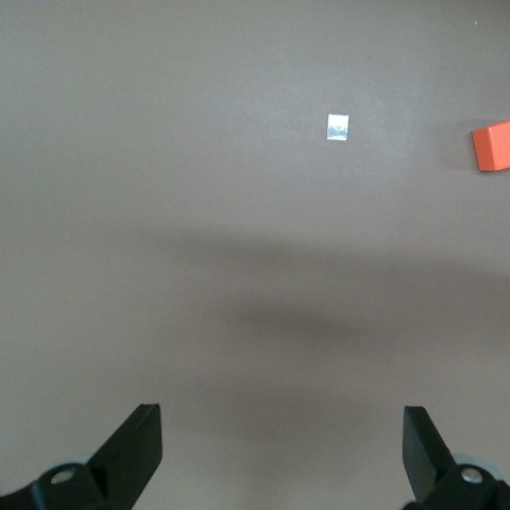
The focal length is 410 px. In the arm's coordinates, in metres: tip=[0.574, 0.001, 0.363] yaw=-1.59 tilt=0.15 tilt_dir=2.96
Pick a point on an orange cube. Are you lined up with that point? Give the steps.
Orange cube: pixel (505, 143)
Going straight down, the gripper lands at: (307, 241)
Offset right in the image ~ 0.222 m
Offset up in the image ~ 0.114 m
Image right, in the arm's axes = (cos(yaw), sin(yaw)) = (cos(-1.59), sin(-1.59)) = (-0.019, -1.000)
Image up, in the arm's axes = (-sin(yaw), cos(yaw)) = (1.000, -0.019)
Move = offset right * image right + offset up * image up = 0.222 * (-0.019, -1.000) + 0.114 * (1.000, -0.019) = (0.110, -0.224) m
Target = tip + move = (0.574, 0.001) + (0.110, -0.224) = (0.684, -0.223) m
Distance to move = sqrt(0.110**2 + (-0.224)**2) = 0.250 m
Lined up (within 0.02 m)? 0.250 >= 0.02, so no
